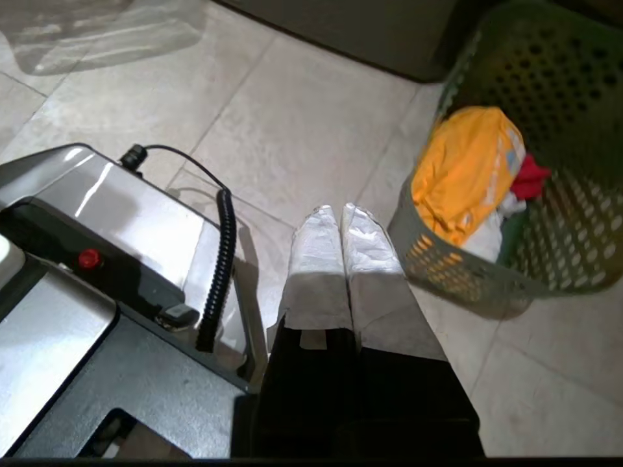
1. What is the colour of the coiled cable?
The coiled cable is black.
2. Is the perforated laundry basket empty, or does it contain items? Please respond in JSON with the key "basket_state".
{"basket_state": "contains items"}
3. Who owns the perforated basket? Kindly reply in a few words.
The photo cannot show this.
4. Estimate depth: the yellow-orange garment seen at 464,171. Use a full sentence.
The yellow-orange garment seen at 464,171 lies at roughly 66.4 cm from the camera.
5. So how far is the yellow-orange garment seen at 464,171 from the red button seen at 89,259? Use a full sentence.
A straight line from the yellow-orange garment seen at 464,171 to the red button seen at 89,259 would be 54.5 cm long.
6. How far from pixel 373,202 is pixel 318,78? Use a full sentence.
The Euclidean distance from pixel 318,78 to pixel 373,202 measures 28.7 cm.
